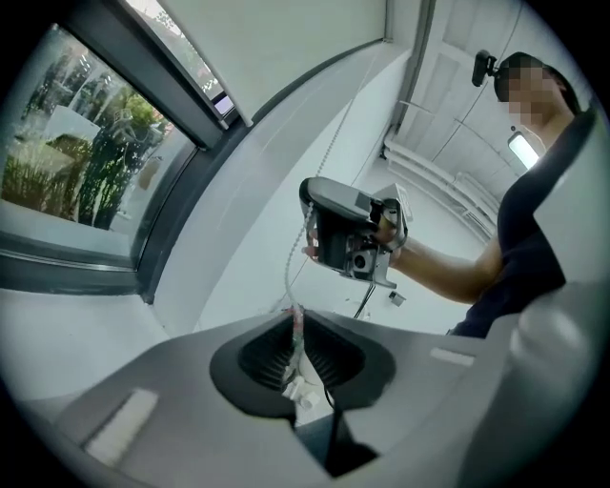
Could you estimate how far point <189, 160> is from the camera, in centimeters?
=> 37.9 centimeters.
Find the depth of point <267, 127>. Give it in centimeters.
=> 37.1 centimeters.
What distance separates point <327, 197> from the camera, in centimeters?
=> 14.1 centimeters.
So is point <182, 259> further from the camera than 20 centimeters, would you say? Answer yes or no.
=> Yes.
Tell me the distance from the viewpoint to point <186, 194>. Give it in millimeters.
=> 355 millimeters.
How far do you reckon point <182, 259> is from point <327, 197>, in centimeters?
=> 45.7 centimeters.
